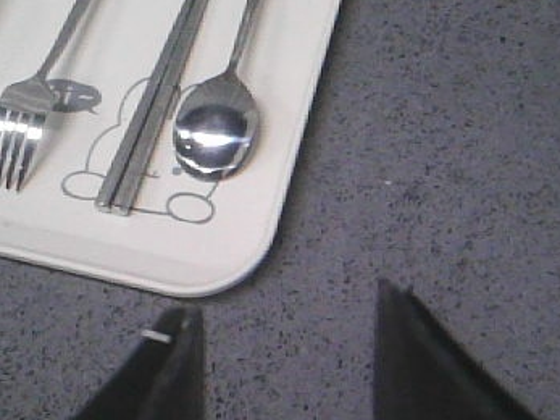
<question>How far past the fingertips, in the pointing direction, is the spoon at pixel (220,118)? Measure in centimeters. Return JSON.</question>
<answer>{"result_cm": 23.7}</answer>
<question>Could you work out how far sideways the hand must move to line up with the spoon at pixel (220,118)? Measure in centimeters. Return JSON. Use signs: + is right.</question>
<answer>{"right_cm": -3.0}</answer>
